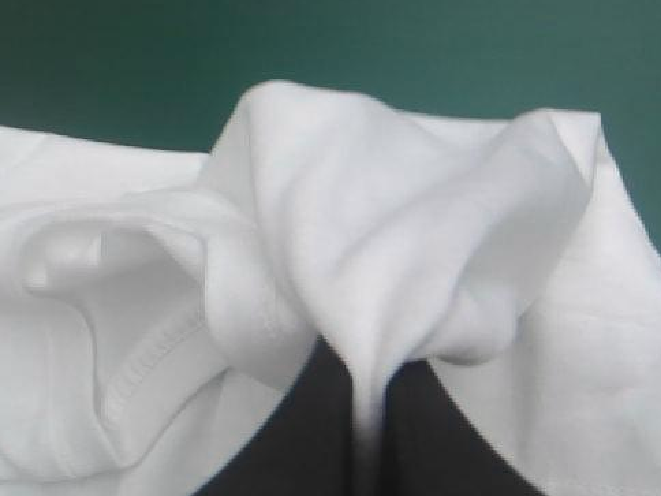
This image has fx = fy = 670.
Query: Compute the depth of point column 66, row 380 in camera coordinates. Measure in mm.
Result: 250 mm
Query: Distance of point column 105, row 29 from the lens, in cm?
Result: 31.2 cm
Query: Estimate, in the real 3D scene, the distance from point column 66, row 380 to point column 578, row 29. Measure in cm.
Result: 23.1 cm
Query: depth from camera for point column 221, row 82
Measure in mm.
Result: 288 mm
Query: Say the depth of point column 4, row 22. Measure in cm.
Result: 32.9 cm
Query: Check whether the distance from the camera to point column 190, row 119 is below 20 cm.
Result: no
